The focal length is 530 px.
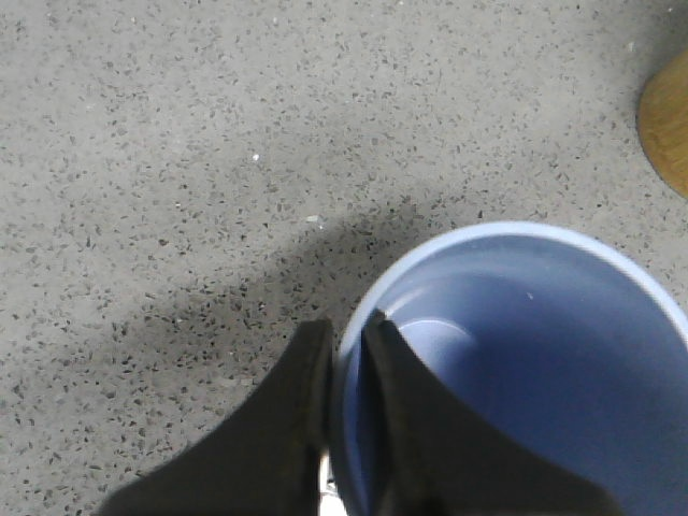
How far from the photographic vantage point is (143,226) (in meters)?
0.21

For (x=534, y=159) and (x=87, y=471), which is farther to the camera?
(x=534, y=159)

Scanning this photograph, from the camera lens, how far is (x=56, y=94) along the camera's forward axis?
220mm

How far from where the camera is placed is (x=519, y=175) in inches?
9.32

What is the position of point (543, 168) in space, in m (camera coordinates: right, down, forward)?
(0.090, -0.030, 0.239)

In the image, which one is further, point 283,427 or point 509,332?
point 509,332

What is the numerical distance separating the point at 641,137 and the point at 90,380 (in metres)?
0.26

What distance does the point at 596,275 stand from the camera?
0.14 meters

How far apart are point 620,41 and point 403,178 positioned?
0.438 feet

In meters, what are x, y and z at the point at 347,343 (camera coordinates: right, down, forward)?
(0.001, 0.023, 0.113)

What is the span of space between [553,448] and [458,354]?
4.5cm

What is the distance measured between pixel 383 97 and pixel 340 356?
0.15 metres

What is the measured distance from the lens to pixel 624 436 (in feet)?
0.45

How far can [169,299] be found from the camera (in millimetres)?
206

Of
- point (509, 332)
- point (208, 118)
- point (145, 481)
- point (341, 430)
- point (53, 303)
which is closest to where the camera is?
point (145, 481)

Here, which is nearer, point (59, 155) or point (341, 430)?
point (341, 430)

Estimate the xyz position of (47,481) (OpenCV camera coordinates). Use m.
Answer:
(-0.104, 0.086, 0.186)

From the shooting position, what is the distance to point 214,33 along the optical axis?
236 mm

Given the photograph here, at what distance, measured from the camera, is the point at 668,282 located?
0.23m

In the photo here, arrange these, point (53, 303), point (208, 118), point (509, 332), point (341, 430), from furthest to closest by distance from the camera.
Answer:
point (208, 118) → point (53, 303) → point (509, 332) → point (341, 430)

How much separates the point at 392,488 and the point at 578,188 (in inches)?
8.03

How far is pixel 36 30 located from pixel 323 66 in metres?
0.12

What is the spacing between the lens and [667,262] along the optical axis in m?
0.23
